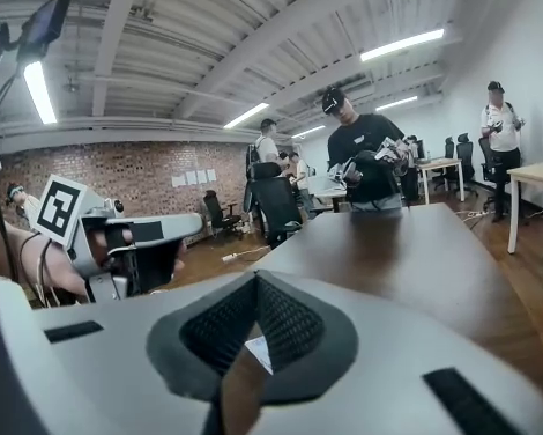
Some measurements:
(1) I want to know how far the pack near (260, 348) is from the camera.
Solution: Close to 0.31 meters.
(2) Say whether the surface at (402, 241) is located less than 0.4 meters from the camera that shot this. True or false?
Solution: False.
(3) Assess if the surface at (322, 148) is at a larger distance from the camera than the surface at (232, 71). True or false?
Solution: True.
